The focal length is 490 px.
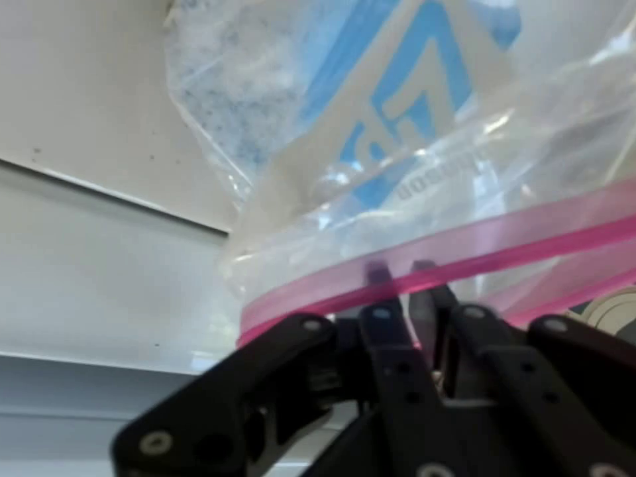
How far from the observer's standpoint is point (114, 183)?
0.680 feet

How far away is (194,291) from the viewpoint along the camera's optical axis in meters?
0.252

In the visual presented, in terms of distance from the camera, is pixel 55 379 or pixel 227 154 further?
pixel 55 379

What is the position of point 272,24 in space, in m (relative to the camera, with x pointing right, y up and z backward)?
(-0.018, 0.084, -0.191)

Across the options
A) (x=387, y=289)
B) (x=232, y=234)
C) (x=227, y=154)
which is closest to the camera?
(x=387, y=289)

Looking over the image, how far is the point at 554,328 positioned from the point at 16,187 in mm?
194

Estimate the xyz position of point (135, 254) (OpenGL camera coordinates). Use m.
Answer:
(-0.086, -0.008, -0.227)

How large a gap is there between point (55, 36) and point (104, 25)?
0.017 m

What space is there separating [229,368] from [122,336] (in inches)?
6.38

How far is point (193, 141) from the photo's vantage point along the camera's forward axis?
0.215m

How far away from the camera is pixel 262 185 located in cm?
23.2

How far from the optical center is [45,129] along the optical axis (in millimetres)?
185

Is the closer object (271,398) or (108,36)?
(271,398)

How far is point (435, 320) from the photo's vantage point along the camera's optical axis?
0.138 m

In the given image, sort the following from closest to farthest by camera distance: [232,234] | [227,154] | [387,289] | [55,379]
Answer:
[387,289]
[227,154]
[232,234]
[55,379]

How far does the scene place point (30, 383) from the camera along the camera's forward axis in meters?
0.286

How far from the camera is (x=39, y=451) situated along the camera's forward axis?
26.0 cm

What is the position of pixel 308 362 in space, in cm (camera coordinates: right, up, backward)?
(-0.2, -2.8, -11.1)

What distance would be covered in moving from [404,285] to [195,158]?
0.122 metres

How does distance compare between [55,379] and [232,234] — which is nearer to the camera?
[232,234]

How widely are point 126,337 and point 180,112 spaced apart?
0.382ft

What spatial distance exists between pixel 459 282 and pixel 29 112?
16.5 centimetres

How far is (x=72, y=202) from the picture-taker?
203 mm
